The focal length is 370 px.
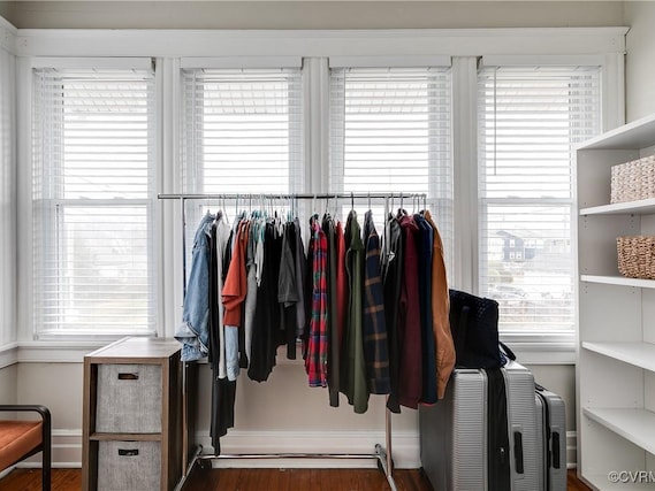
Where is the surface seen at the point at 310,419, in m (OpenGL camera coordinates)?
(-0.11, -1.04, -2.23)

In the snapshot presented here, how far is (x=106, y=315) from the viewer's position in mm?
2198

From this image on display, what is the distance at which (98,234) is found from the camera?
2204mm

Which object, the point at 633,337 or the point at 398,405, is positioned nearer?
the point at 398,405

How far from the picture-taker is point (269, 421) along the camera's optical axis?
2.22 metres

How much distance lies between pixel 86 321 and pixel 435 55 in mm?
2627

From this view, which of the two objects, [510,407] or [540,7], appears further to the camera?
[540,7]

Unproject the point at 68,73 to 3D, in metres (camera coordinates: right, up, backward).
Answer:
(-1.57, 1.05, -2.19)

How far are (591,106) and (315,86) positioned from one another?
1.67 meters

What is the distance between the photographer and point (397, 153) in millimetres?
2272

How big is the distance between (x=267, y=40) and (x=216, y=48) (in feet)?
1.00

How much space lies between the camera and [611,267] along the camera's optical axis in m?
2.09

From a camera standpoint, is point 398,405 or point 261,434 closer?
point 398,405

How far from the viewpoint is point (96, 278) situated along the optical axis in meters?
2.20

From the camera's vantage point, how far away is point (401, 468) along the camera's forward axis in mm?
2206

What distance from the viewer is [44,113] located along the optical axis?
2.19m

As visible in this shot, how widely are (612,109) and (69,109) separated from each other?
10.7 ft

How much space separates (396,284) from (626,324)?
55.5 inches

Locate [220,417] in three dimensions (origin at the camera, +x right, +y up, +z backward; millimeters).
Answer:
(-527, -846, -1805)

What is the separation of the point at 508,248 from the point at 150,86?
239 centimetres

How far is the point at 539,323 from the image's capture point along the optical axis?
2.31 m
